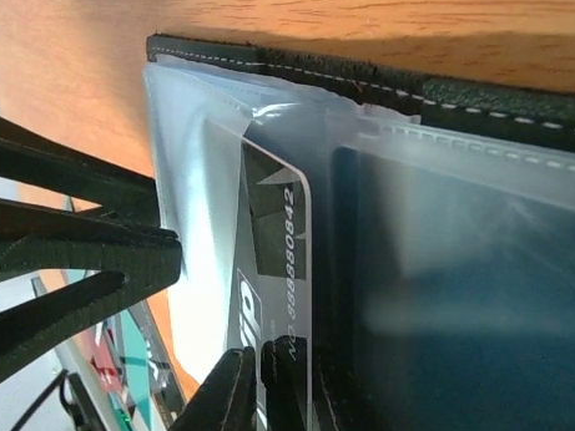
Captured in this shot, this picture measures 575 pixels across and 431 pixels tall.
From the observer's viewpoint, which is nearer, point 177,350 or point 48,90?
point 177,350

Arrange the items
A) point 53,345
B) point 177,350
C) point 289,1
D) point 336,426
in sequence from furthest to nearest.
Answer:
point 177,350 → point 53,345 → point 289,1 → point 336,426

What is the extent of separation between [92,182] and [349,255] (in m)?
0.083

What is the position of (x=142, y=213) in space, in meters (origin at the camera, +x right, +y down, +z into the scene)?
(-0.043, -0.001, 0.147)

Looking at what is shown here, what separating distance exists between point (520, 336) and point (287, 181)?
0.041 meters

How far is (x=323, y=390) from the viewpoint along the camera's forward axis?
0.245 feet

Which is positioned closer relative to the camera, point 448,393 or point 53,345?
point 448,393

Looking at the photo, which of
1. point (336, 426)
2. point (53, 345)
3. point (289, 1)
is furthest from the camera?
point (53, 345)

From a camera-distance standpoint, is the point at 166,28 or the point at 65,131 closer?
the point at 166,28

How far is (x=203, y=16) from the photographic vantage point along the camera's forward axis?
0.368ft

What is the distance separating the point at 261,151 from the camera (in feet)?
0.286

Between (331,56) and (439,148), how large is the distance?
2.7 centimetres

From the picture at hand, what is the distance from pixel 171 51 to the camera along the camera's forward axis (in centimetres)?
12.7

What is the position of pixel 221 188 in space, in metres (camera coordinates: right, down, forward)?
(-0.015, -0.006, 0.109)

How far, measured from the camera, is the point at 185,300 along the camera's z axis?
149 millimetres

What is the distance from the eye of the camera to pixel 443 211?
0.219ft

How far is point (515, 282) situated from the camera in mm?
61

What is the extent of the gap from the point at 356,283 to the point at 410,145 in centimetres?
2.8

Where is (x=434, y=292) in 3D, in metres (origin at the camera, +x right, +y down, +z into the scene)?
(0.021, 0.011, 0.072)

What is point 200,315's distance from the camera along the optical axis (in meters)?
0.142

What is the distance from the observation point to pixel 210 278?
128 millimetres

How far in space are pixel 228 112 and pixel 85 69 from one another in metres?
0.134

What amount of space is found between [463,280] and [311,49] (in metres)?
0.047
